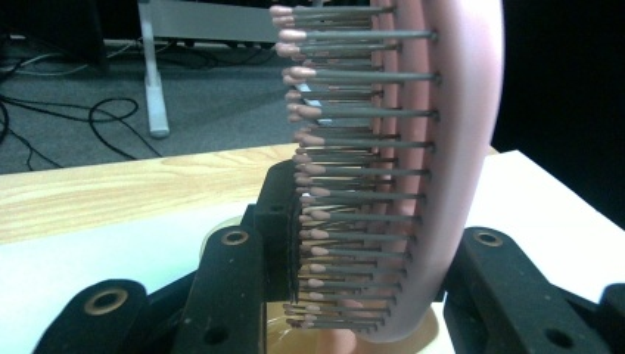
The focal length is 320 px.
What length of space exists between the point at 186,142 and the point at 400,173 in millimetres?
1315

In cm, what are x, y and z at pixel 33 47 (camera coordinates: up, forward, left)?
(61.8, 151.8, 133.4)

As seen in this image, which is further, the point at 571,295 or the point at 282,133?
the point at 282,133

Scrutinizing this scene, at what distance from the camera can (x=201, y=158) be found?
34.9 centimetres

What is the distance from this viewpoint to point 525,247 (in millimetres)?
327

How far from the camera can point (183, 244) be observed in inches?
9.76

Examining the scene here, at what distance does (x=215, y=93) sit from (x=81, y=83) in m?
0.568

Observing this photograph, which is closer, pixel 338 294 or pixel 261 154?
pixel 338 294

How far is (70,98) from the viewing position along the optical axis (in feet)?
4.296

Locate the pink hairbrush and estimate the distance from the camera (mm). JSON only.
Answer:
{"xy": [442, 148], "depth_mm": 60}

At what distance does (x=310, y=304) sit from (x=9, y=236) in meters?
0.274

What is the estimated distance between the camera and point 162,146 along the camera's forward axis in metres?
1.221

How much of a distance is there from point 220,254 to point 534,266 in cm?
6.6

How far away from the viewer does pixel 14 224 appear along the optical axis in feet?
0.817

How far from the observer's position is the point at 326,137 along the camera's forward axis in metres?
0.074

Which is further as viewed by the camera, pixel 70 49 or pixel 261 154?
pixel 70 49

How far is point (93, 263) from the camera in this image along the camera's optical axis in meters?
0.222

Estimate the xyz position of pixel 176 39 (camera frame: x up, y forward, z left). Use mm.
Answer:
(614, 1412, 606)
